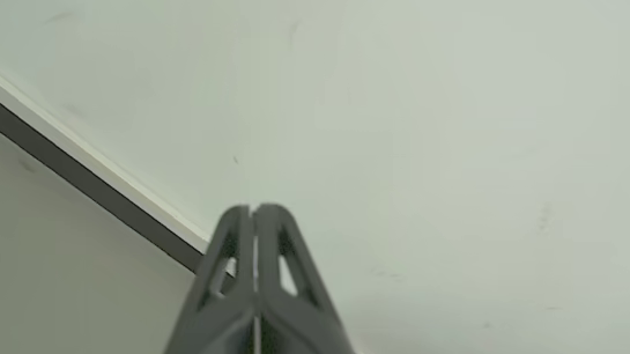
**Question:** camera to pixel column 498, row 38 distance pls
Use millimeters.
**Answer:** ~657 mm

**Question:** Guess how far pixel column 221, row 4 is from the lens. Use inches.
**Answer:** ~24.5 in

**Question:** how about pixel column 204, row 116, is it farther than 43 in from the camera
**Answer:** no

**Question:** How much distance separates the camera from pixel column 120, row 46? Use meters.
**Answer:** ~0.646 m

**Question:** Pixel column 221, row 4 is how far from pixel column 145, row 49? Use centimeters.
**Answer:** ~10.8 cm

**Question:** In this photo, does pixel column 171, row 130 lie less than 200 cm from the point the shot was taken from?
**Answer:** yes

